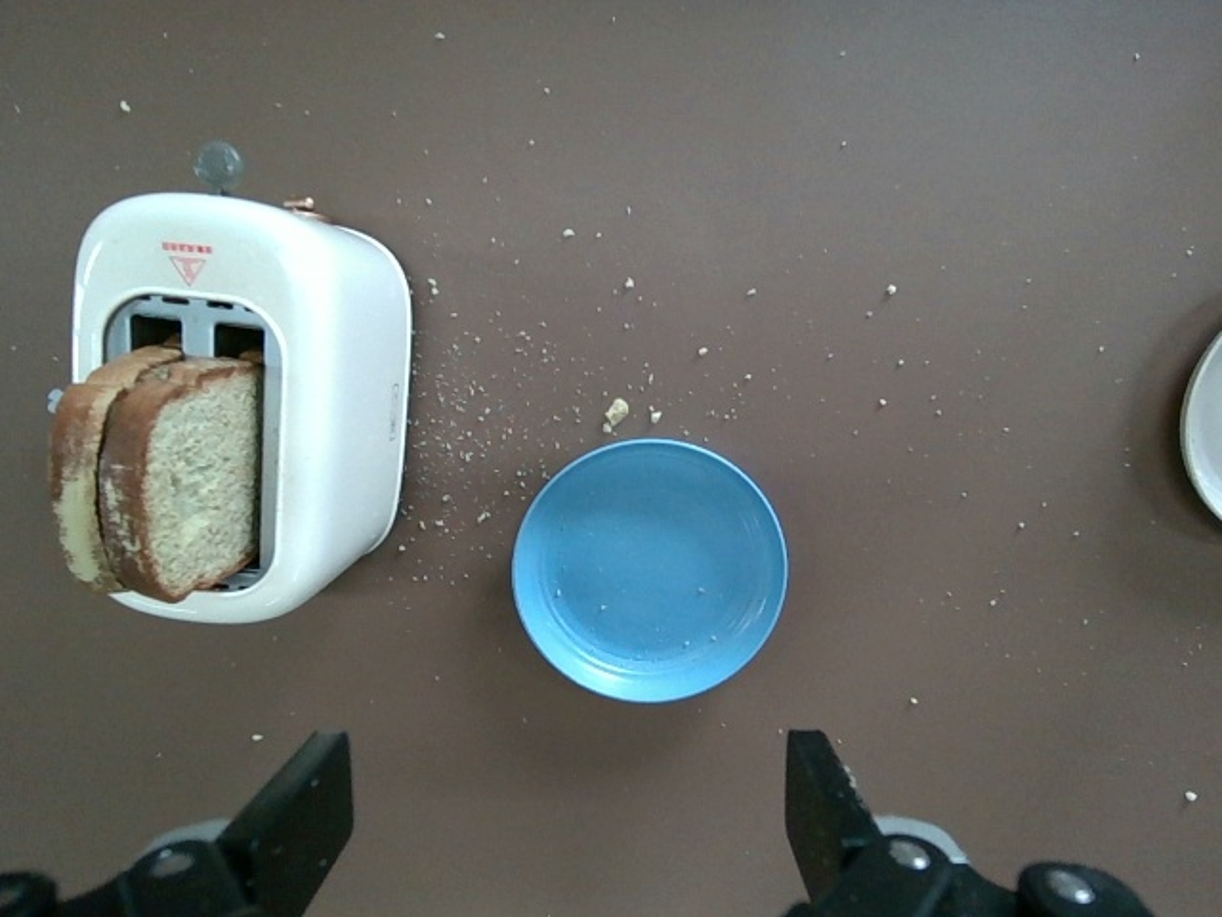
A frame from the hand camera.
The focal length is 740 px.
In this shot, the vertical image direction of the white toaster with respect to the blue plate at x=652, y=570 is up.
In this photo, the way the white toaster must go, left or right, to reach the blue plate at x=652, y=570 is right.
